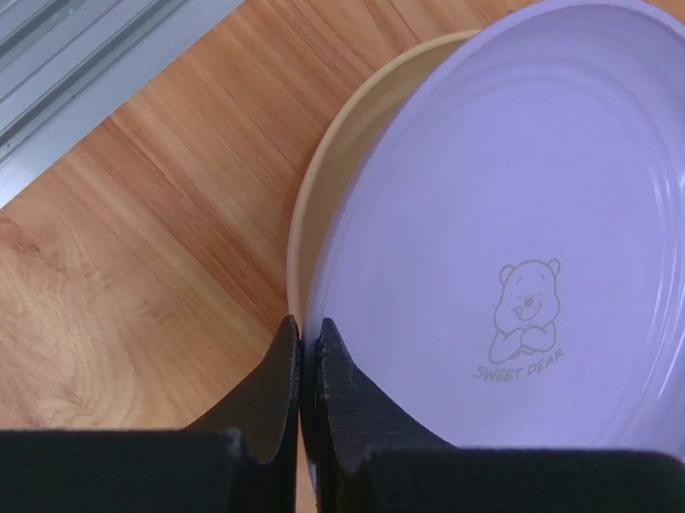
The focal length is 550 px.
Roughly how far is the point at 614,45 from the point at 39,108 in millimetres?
211

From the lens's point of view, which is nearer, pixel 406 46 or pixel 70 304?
pixel 70 304

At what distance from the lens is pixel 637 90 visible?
182mm

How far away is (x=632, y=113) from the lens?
0.609 feet

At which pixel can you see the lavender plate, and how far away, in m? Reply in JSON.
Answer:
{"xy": [553, 207], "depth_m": 0.185}

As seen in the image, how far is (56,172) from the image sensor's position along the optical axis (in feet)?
0.671

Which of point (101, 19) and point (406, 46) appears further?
point (406, 46)

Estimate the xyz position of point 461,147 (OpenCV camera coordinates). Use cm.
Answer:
(3.4, -3.1, 15.9)

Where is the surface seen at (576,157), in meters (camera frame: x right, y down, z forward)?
(0.076, -0.032, 0.182)

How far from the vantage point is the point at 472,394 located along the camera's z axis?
18.8 cm

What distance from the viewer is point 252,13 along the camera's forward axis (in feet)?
0.758

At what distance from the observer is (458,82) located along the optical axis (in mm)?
147

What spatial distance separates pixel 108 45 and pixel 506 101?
0.546 feet

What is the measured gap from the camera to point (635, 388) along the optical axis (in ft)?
0.738

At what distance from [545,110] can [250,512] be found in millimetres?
156

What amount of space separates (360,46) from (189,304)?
13.5 cm

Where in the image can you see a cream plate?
[324,195]

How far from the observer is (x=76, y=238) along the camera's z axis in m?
0.204
